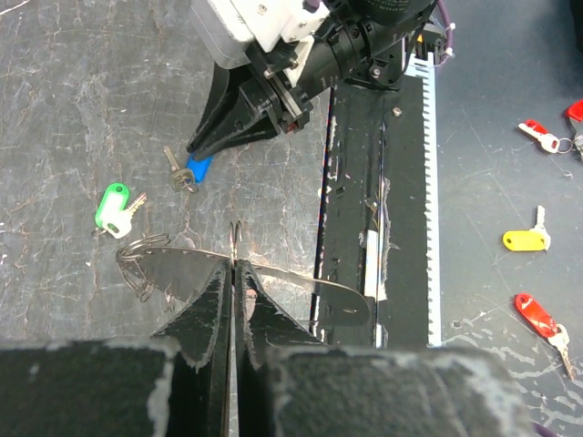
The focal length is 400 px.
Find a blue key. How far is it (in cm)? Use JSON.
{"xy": [199, 172], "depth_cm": 40.3}
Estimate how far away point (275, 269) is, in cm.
38.3
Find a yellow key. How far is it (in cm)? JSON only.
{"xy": [520, 240], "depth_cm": 42.4}
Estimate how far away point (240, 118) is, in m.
0.292
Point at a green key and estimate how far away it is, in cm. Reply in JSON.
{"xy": [117, 193], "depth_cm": 38.4}
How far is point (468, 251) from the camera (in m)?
0.417
